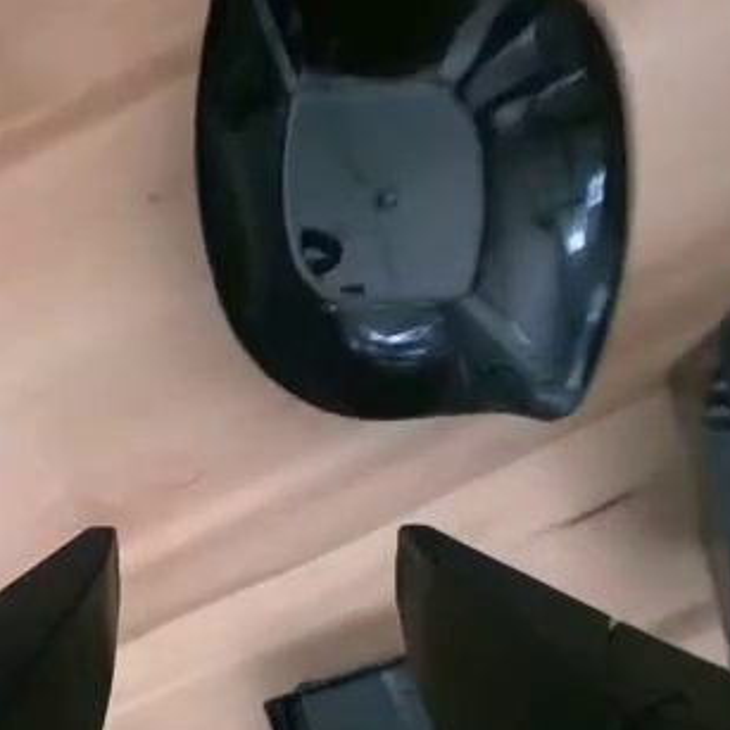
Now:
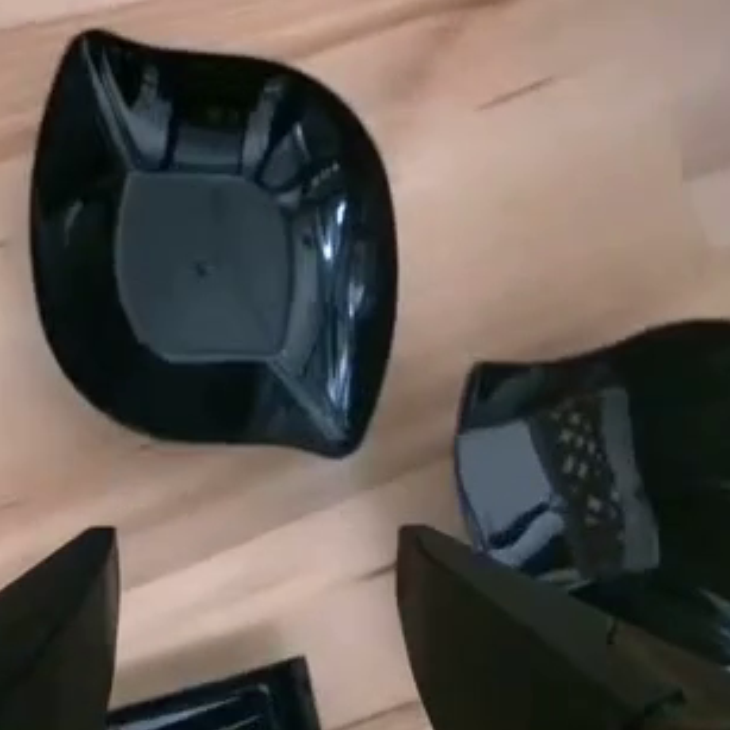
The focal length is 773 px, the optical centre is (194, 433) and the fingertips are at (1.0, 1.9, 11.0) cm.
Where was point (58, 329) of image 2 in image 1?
[232, 291]
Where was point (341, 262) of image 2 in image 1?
[566, 181]
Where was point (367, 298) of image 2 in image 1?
[597, 220]
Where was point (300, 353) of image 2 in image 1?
[507, 292]
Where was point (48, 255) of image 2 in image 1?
[218, 202]
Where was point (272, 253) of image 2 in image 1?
[466, 167]
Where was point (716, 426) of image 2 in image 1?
out of view
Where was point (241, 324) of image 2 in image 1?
[430, 262]
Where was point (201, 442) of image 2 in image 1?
[385, 416]
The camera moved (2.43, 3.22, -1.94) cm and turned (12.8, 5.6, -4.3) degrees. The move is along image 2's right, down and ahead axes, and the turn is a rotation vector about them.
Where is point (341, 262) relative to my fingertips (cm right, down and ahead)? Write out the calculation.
In image 1: (566, 181)
Lens distortion: small
With the camera's turn undone = (566, 181) rotated by (-12.8, -5.6, 4.3) degrees = (474, 391)
Parallax in x = 474 - 341 = 133 px
Pixels from centre = 474 - 194 = 280 px
Depth = (focal length * move right - pixels from centre * move ahead) / parallax = (773 * 2.43 - 280 * (-1.94)) / 133 = (1878.39 - (-543.2)) / 133 = 2421.59 / 133 = 18.2 cm
Right of the camera = (x - centre x) * depth / focal length = (341 - 194) * 18.2 / 773 = 3.5 cm
Down from the camera = (y - centre y) * depth / focal length = (262 - 433) * 18.2 / 773 = -4.0 cm
Offset = (right, down, depth) - fingertips = (3.5, -4.0, 18.2) - (1.0, 1.9, 11.0) = (2.5, -5.9, 7.2) cm
Would the fingertips close on that exact spot? no
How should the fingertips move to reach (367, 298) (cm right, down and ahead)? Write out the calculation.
In image 1: (597, 220)
Lens distortion: small
With the camera's turn undone = (597, 220) rotated by (-12.8, -5.6, 4.3) degrees = (502, 429)
Parallax in x = 502 - 367 = 135 px
Pixels from centre = 502 - 194 = 308 px
Depth = (focal length * move right - pixels from centre * move ahead) / parallax = (773 * 2.43 - 308 * (-1.94)) / 135 = (1878.39 - (-597.52)) / 135 = 2475.91 / 135 = 18.3 cm
Right of the camera = (x - centre x) * depth / focal length = (367 - 194) * 18.3 / 773 = 4.1 cm
Down from the camera = (y - centre y) * depth / focal length = (298 - 433) * 18.3 / 773 = -3.2 cm
Offset = (right, down, depth) - fingertips = (4.1, -3.2, 18.3) - (1.0, 1.9, 11.0) = (3.1, -5.1, 7.3) cm
Would the fingertips close on that exact spot? no
